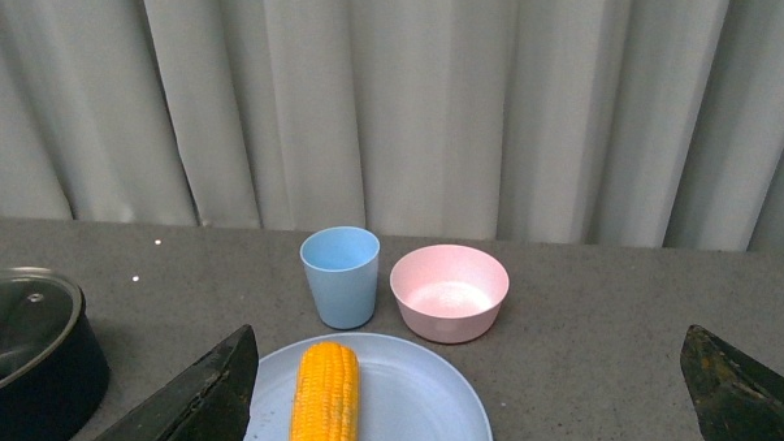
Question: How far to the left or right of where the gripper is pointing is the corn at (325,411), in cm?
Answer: Probably 7.6 cm left.

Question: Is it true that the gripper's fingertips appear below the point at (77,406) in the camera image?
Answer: No.

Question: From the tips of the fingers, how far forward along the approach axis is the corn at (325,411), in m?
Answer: Approx. 0.184 m.

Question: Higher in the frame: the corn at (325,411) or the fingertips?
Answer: The fingertips are higher in the frame.

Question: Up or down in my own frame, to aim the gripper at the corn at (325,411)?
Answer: Move down.

